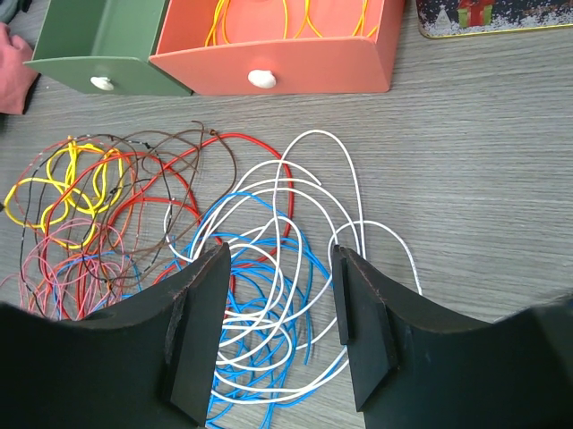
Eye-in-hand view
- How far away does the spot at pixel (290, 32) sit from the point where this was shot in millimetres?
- 306mm
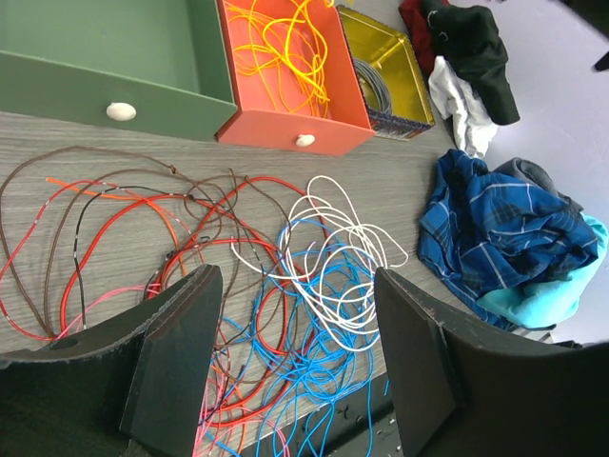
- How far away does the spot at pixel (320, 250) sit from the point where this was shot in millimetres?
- 425mm
